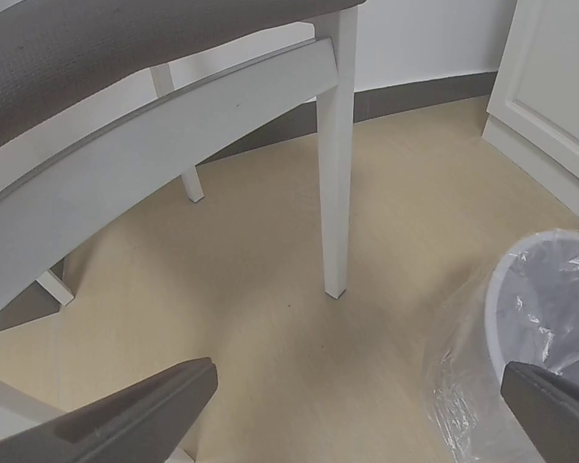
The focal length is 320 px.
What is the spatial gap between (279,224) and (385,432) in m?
0.404

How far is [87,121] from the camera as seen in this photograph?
1.960 feet

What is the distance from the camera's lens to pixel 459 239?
21.46 inches

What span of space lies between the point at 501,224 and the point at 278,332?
486 mm

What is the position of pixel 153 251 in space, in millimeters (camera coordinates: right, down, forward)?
(-265, 39, 605)

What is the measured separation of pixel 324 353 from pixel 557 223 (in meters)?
0.575

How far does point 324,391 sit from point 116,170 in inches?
15.15

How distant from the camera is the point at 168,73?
47.8 centimetres

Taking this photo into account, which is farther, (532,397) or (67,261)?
(67,261)

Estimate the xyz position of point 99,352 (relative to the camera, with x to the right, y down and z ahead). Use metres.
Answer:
(-0.316, 0.197, 0.478)

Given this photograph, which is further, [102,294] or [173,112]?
[102,294]

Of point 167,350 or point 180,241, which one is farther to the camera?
point 180,241

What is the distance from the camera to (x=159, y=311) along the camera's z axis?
0.520m

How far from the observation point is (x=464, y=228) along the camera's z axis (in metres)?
0.560

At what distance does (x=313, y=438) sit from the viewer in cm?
37.0

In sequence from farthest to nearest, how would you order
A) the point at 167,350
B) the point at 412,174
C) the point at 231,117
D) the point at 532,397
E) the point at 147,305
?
the point at 412,174 → the point at 147,305 → the point at 167,350 → the point at 231,117 → the point at 532,397

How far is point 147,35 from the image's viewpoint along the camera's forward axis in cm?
10.1

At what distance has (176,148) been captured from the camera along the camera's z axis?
6.45 inches

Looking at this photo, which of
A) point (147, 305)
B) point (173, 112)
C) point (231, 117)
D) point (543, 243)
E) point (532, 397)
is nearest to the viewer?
point (532, 397)

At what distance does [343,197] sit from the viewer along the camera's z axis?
1.135 feet

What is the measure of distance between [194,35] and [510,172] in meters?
0.802

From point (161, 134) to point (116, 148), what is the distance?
0.025m

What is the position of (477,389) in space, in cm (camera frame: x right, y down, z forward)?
(12.8, 11.6, 18.5)
